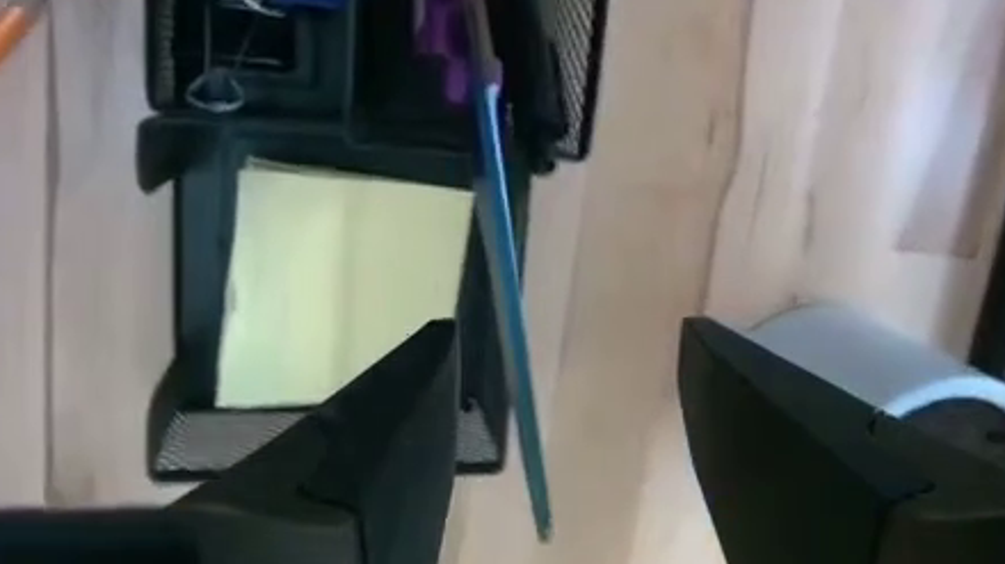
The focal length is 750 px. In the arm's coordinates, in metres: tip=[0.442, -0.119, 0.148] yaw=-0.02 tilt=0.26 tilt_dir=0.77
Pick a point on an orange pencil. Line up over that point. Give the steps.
Orange pencil: at (7, 28)
Where the gripper would land: (469, 213)
Gap right in the image ≈ -0.137 m
Gap up in the image ≈ 0.058 m
Image right, in the arm's axes = (cos(yaw), sin(yaw)) = (cos(-0.02), sin(-0.02)) = (1.000, -0.020)
Image up, in the arm's axes = (-sin(yaw), cos(yaw)) = (0.020, 1.000)
Move = gap right · image right + gap up · image up = -0.137 · (1.000, -0.020) + 0.058 · (0.020, 1.000) = (-0.136, 0.061) m
Goal = tip + move = (0.442, -0.119) + (-0.136, 0.061) = (0.306, -0.058) m
Length of the move = √((-0.136)² + 0.061²) = 0.149 m
Lined up before moving (within 0.02 m)? 0.149 ≥ 0.02, so no
